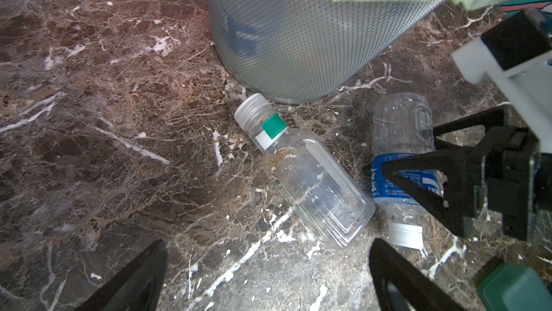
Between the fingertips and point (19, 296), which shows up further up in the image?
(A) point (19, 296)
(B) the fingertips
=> B
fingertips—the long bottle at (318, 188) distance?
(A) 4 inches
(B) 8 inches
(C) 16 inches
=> A
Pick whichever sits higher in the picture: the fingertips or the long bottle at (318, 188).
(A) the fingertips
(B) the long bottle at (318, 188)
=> B
